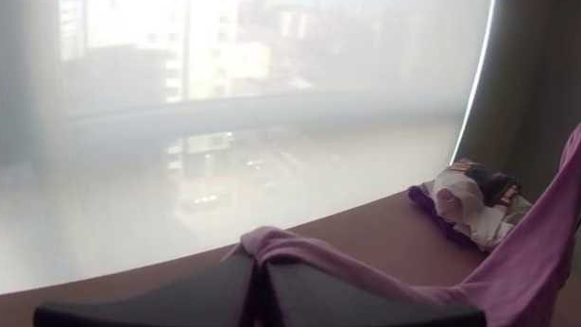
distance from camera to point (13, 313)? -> 335 mm
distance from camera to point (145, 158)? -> 569 mm
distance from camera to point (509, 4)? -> 978 mm
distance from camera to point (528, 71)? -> 1335 mm
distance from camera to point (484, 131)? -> 1231 mm
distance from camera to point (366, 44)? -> 729 mm
